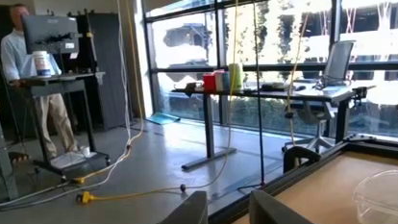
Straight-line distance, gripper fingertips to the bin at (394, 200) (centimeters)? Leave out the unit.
43.6
